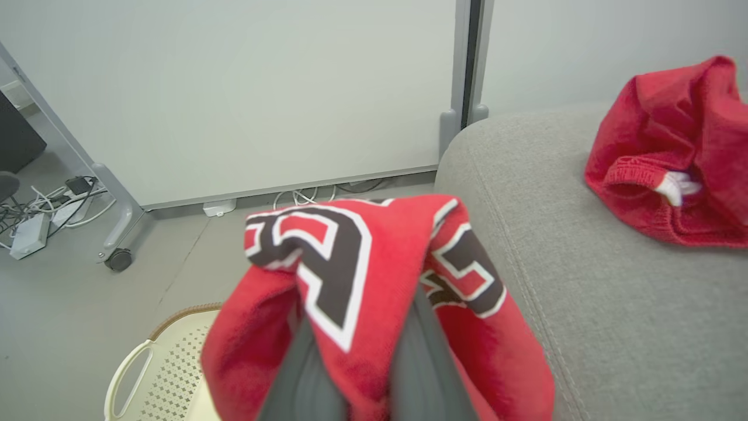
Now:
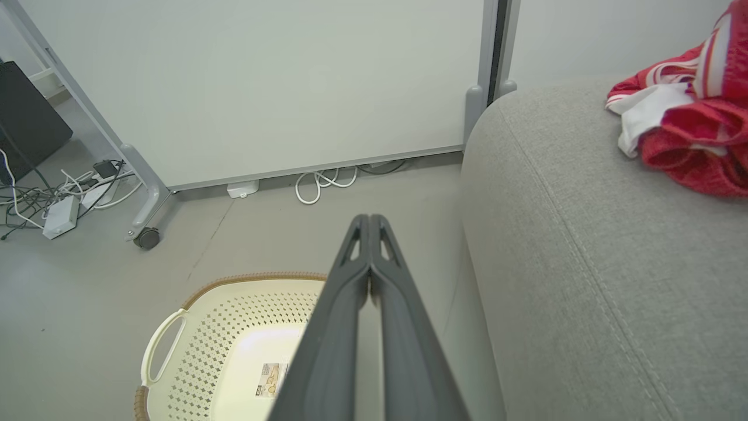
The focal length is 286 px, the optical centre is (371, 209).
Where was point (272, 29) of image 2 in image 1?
[246, 53]
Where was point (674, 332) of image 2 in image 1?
[612, 384]
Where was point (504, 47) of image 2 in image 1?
[475, 72]
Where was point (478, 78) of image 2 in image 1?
[451, 102]
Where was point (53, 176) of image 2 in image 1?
[23, 192]
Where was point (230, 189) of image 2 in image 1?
[206, 208]
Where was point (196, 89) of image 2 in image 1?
[170, 110]
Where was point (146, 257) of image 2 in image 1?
[117, 280]
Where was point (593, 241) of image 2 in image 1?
[542, 285]
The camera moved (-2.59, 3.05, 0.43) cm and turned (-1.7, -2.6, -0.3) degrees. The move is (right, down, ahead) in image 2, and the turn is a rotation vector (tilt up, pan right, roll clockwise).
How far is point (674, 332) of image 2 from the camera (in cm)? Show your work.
Same point in image 1: (612, 384)
Lens distortion: too large to triangulate
Depth ~ 16.2 cm
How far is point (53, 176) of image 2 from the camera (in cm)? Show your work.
Same point in image 1: (23, 192)
Lens distortion: too large to triangulate
Depth ~ 134.3 cm
